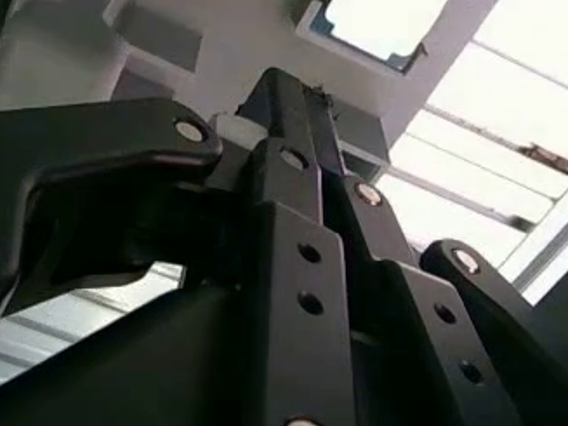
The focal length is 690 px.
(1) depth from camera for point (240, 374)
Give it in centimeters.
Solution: About 7.4 centimeters.
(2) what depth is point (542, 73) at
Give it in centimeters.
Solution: Maybe 32.7 centimeters.
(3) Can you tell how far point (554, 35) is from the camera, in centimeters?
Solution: Roughly 31.3 centimeters.
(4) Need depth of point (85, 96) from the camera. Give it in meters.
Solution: About 0.167 meters.
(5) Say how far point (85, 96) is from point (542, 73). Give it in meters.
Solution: Estimated: 0.237 meters.
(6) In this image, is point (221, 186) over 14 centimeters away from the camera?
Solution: No
